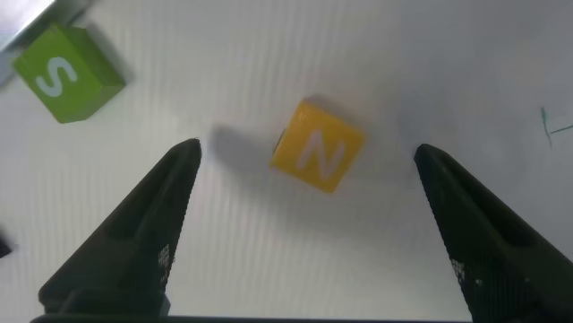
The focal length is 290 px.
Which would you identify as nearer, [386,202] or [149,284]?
[149,284]

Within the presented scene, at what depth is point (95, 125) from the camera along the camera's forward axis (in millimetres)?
139

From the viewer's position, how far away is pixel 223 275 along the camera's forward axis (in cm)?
15.4

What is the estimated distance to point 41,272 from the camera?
0.164 m

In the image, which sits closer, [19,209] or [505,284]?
[505,284]

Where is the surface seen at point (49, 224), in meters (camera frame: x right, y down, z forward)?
(-0.127, 0.032, 0.155)

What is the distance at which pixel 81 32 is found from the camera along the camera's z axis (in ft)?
0.406

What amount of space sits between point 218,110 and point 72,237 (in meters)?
0.109

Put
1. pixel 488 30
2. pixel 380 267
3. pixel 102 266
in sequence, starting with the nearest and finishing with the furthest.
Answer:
pixel 102 266, pixel 488 30, pixel 380 267

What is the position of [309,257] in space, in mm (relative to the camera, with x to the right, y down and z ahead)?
(13, 46, 146)

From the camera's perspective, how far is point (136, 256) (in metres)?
0.071

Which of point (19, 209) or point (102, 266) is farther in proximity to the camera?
point (19, 209)

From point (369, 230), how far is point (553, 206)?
82 millimetres

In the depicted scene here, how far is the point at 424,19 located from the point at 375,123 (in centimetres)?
4.5

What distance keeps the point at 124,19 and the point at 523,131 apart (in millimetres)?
178

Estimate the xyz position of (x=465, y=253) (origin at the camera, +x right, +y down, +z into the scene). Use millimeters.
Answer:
(55, 27, 88)

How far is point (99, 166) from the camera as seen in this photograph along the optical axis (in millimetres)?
144

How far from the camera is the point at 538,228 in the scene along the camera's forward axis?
132mm

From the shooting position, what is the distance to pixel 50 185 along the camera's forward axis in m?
0.149

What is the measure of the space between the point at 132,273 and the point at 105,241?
12 millimetres

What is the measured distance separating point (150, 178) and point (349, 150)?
7.4cm

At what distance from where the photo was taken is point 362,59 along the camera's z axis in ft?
0.397

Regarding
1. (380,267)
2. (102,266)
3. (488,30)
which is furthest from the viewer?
(380,267)
